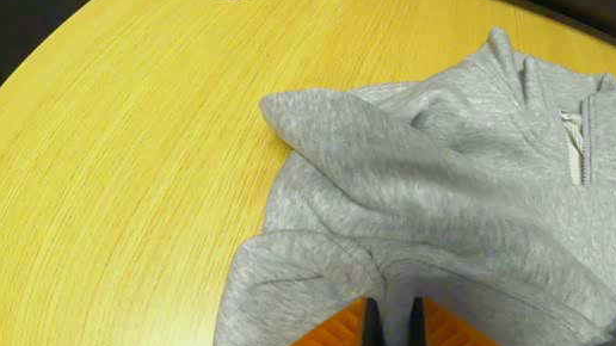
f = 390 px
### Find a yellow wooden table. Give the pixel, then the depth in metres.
x=114, y=164, 0.212 m

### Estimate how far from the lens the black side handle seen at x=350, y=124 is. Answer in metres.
not in the image

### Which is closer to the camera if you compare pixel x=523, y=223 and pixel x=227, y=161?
pixel x=523, y=223

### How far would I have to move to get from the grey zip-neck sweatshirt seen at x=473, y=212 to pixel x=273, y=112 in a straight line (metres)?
0.117 m

